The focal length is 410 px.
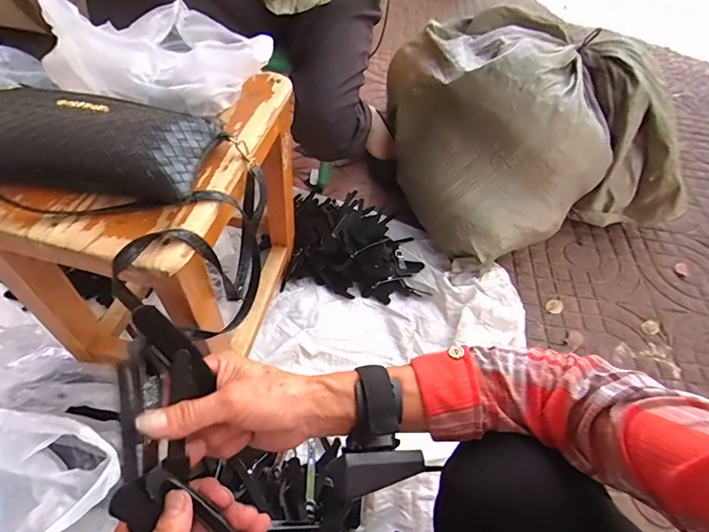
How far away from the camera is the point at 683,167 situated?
1.339 meters

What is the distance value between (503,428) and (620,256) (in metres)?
0.857

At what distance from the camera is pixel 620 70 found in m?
0.876

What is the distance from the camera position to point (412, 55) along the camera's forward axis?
968 millimetres

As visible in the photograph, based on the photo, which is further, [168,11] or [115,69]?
[168,11]

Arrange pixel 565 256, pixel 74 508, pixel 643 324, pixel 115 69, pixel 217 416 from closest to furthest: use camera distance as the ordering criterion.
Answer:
pixel 217 416 → pixel 74 508 → pixel 115 69 → pixel 643 324 → pixel 565 256

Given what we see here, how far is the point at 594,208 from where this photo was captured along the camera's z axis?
98.1 centimetres

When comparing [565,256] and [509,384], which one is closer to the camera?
[509,384]

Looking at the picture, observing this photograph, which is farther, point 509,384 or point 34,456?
point 34,456

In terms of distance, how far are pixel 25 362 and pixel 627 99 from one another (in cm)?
114.4

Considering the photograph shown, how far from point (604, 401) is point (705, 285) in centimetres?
96.5

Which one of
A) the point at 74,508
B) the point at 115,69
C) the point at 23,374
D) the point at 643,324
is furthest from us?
the point at 643,324

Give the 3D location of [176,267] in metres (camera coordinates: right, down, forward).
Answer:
(-0.149, 0.001, 0.339)

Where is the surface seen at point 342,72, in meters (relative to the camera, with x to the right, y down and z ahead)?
(-0.023, -0.347, 0.732)

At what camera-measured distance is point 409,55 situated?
0.981 m

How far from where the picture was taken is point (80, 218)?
1.143 ft

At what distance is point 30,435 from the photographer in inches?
16.92

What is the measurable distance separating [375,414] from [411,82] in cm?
81.6

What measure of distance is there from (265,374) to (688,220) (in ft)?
4.314

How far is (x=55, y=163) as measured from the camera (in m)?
0.333

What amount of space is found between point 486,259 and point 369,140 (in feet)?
1.401

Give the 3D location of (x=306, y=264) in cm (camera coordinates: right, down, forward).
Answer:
(-9.2, -0.2, 77.4)

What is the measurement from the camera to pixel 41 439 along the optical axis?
0.429 m
